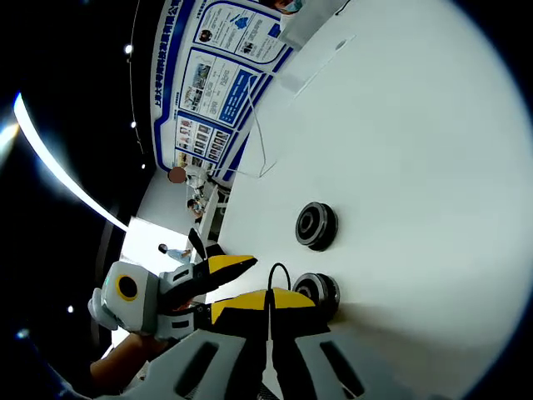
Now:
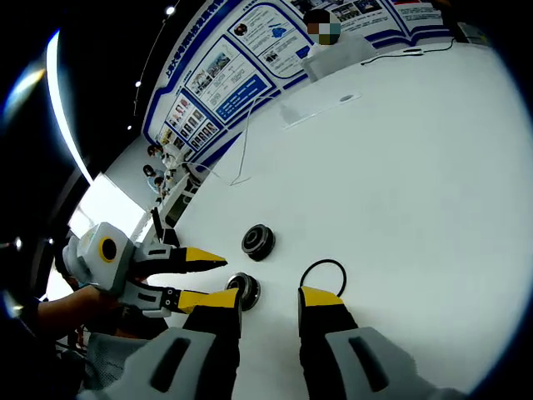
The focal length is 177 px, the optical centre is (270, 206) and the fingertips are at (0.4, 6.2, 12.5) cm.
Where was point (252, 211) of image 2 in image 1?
[295, 192]
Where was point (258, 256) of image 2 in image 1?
[323, 244]
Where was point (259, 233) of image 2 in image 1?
[315, 214]
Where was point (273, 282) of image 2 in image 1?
[350, 271]
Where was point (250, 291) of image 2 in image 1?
[327, 292]
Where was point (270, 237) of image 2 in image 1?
[330, 215]
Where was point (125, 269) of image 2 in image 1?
[153, 304]
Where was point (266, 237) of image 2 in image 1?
[326, 215]
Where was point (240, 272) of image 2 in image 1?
[306, 273]
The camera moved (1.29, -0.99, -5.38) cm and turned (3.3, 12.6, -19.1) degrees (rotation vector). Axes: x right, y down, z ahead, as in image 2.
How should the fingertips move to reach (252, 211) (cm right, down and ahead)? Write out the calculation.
Match in image 1: (295, 192)
Lens distortion: small
Corrected for the turn = (295, 192) rotated by (-3.3, -12.6, 19.1) degrees = (258, 205)
Parallax in x = 258 - 252 = 6 px, too small to triangulate
Depth ≈ 30.2 cm
Right of the camera = (x - centre x) * depth / focal length = (252 - 270) * 30.2 / 177 = -3.1 cm
Down from the camera = (y - centre y) * depth / focal length = (211 - 206) * 30.2 / 177 = 0.9 cm
From the fingertips = (right, down, depth) - fingertips = (-3.1, 0.9, 30.2) - (0.4, 6.2, 12.5) = (-3.5, -5.3, 17.7) cm
Between the fingers? no
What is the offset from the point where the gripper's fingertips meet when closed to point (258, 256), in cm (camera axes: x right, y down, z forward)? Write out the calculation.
Match in image 1: (323, 244)
Lens distortion: small
Corrected for the turn = (323, 244) rotated by (-3.3, -12.6, 19.1) degrees = (267, 262)
Parallax in x = 267 - 258 = 9 px, too small to triangulate
Depth ≈ 20.5 cm
Right of the camera ≈ -1.4 cm
Down from the camera ≈ 6.0 cm
From the fingertips = (right, down, depth) - fingertips = (-1.4, 6.0, 20.5) - (0.4, 6.2, 12.5) = (-1.8, -0.2, 8.0) cm
Between the fingers? no
